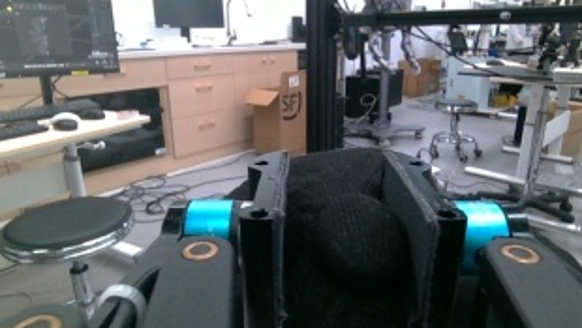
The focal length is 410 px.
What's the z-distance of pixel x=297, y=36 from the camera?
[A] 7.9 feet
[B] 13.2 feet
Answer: [B] 13.2 feet
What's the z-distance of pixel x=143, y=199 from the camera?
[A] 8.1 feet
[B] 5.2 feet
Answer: [A] 8.1 feet
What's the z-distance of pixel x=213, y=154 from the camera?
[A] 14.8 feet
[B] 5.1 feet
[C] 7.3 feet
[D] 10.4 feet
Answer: [D] 10.4 feet
